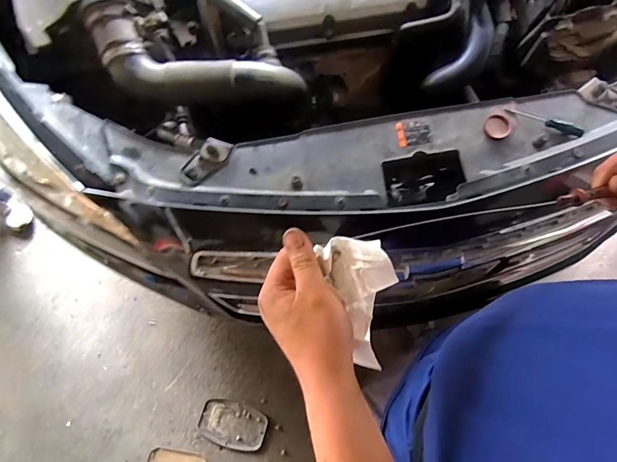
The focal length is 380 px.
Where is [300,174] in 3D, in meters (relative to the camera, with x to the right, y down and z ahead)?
(-0.013, -0.096, 0.646)

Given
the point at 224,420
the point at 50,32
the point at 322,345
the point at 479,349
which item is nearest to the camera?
the point at 322,345

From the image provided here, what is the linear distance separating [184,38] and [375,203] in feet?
2.082

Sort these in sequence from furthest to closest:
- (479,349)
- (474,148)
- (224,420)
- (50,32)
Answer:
(224,420) → (50,32) → (474,148) → (479,349)

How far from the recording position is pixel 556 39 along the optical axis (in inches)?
29.79

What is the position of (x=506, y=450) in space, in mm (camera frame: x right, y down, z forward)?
(135, 150, 250)

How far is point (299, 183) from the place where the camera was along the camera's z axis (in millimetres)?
644

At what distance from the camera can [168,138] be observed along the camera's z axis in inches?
28.86

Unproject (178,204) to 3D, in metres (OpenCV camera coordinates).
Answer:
(-0.202, -0.042, 0.604)

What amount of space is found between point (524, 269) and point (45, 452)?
1.725 metres

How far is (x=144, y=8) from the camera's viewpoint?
0.764 m

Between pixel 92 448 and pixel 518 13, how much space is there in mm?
1912

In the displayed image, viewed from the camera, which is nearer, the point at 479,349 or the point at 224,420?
the point at 479,349

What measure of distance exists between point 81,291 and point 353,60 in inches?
53.72

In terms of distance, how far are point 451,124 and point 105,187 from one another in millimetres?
605

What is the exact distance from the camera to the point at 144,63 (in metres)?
0.703

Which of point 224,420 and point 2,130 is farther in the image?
point 224,420

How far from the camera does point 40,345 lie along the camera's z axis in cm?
152.9

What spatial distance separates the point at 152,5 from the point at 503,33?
770 mm

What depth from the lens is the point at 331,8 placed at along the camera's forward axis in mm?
750

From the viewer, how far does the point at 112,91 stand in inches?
31.15

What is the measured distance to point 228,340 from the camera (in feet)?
4.888
